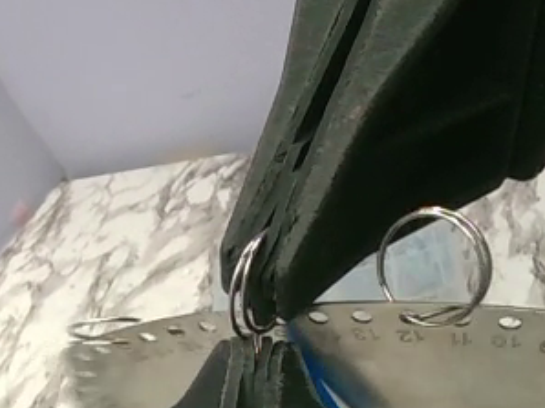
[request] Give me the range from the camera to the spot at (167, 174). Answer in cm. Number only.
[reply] 91.3
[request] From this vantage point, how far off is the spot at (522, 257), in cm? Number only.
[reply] 56.3
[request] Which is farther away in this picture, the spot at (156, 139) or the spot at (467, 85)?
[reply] spot at (156, 139)
